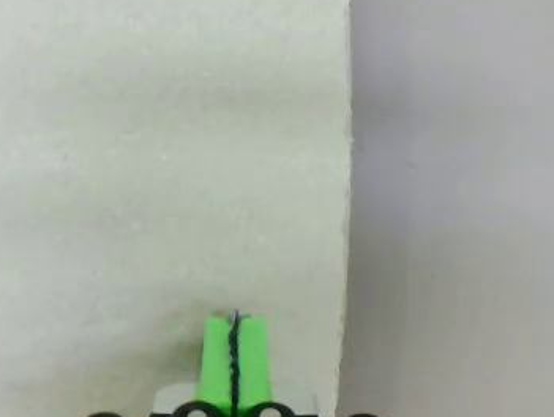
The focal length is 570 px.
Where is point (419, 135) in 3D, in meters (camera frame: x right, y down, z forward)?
(0.058, -0.029, 0.221)

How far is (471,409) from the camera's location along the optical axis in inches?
9.38

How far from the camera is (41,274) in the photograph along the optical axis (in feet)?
0.414

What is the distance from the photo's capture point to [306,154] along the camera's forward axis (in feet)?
0.451

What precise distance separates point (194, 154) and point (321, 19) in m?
0.045

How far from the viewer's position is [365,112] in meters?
0.219

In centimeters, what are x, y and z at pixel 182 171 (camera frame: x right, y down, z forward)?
(-2.2, -0.9, 13.1)

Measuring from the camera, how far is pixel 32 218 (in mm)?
124

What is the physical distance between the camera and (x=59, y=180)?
0.406ft

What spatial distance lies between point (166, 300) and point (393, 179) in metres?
0.119

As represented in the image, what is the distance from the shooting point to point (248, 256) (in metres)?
0.139

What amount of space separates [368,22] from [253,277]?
124 mm

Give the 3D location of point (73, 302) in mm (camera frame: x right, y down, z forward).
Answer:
(-49, 23, 130)

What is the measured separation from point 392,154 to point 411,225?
0.030 m

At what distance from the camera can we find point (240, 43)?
0.420 ft

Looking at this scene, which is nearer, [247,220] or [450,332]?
[247,220]

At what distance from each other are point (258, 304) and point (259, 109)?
4.9 cm

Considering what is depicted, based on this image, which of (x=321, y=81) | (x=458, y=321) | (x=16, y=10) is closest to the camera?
(x=16, y=10)

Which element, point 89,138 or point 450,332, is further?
point 450,332

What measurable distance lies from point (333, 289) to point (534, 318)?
0.137m

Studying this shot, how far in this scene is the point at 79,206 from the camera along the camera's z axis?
0.126m

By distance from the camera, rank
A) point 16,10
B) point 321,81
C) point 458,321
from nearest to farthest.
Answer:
point 16,10
point 321,81
point 458,321

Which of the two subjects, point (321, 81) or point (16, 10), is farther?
point (321, 81)
